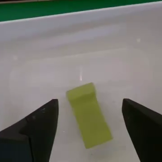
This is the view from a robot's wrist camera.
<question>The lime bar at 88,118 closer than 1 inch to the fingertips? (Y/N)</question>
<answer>N</answer>
